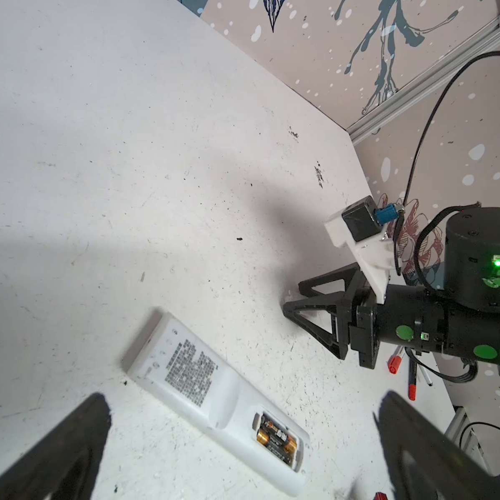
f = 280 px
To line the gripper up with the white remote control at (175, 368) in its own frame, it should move 46 mm to the left and 79 mm down.
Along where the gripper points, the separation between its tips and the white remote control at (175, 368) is 83 mm.
